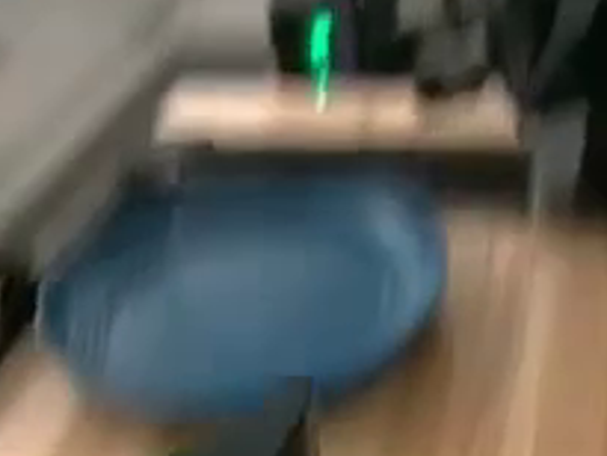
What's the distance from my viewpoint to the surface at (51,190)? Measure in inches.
103.7 in.
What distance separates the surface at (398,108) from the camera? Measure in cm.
79.7 cm.
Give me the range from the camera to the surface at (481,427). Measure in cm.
49.5 cm.
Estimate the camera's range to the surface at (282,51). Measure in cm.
230.4 cm.
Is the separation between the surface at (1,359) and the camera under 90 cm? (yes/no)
Yes.
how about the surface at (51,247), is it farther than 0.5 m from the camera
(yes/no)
Yes.
